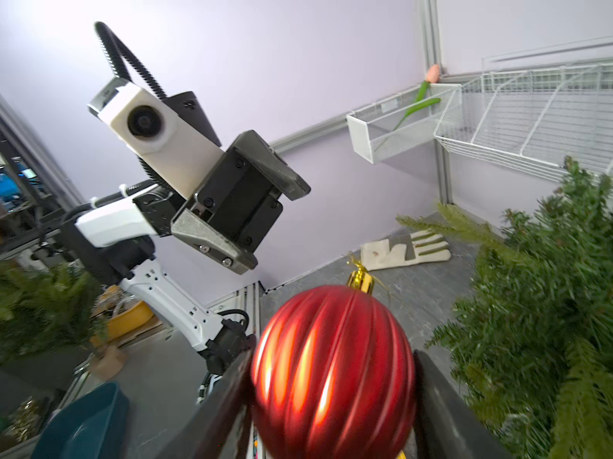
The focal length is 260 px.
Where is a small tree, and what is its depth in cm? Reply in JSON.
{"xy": [34, 313], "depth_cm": 61.1}
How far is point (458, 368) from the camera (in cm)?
25.4
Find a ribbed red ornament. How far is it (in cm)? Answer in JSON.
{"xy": [333, 362], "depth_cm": 6.9}
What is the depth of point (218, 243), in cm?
19.0
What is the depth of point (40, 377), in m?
0.851
